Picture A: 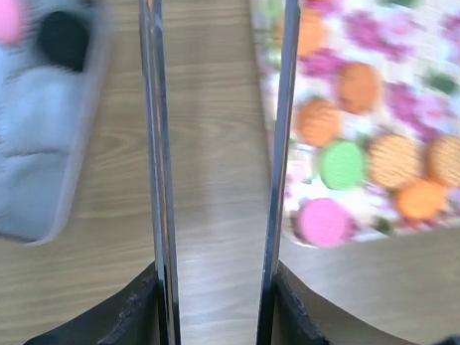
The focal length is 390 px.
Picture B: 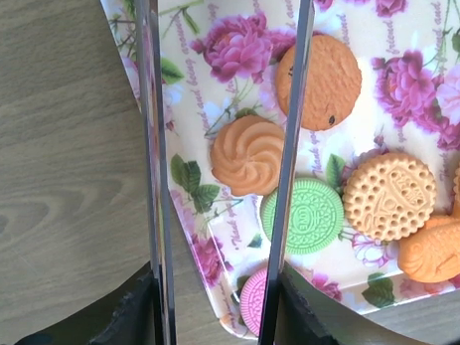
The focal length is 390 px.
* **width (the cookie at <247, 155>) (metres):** 0.035
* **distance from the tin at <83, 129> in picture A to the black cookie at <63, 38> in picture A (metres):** 0.068
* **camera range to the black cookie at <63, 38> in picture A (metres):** 0.290
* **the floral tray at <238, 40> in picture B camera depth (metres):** 0.182
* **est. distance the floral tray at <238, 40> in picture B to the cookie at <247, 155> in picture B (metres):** 0.054
